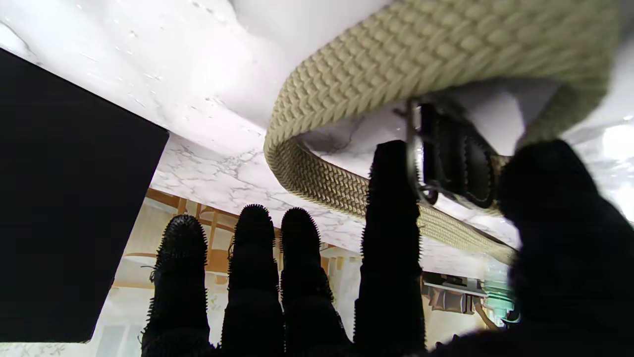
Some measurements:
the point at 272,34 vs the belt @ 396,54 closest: The belt @ 396,54.
